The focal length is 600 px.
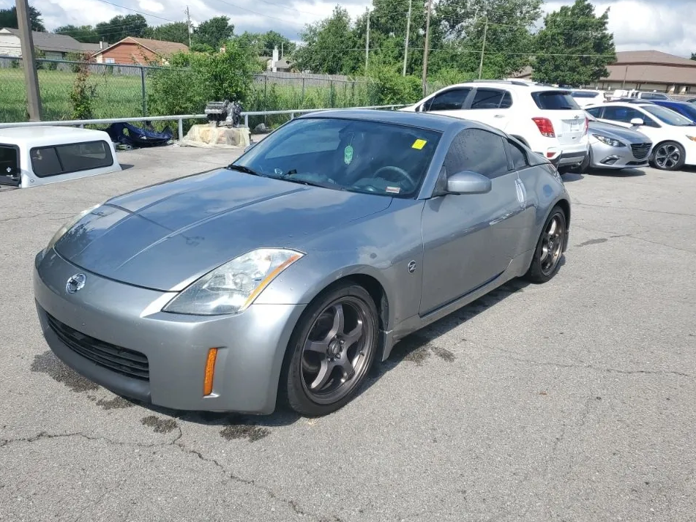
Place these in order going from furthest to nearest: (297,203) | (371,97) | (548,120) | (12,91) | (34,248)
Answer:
(371,97) → (12,91) → (548,120) → (34,248) → (297,203)

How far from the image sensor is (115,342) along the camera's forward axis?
2675 mm

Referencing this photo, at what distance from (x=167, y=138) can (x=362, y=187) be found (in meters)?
11.7

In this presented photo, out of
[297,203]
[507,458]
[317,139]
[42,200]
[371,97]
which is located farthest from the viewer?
[371,97]

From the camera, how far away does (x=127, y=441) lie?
279cm

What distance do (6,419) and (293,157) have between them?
2.37 metres

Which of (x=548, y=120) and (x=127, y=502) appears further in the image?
(x=548, y=120)

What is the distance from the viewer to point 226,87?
663 inches

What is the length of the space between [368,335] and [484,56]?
77082 mm

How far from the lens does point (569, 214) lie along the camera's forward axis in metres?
5.61

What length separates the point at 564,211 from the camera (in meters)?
5.50

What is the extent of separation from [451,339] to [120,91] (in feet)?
52.8

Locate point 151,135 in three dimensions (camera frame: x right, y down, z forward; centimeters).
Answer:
(-454, -291, 1383)

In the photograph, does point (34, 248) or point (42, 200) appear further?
point (42, 200)

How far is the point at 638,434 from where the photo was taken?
309 cm

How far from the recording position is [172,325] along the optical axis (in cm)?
258

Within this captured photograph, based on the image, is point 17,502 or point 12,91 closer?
point 17,502

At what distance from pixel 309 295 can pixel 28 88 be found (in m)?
11.6

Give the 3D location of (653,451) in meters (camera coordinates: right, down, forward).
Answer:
(1.49, 0.93, 2.94)

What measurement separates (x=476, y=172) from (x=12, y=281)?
376 centimetres

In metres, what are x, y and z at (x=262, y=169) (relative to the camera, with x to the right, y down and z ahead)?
(-0.60, -0.64, 4.18)

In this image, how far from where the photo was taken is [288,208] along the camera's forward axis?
3.33 metres

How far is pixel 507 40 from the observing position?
80.2 metres
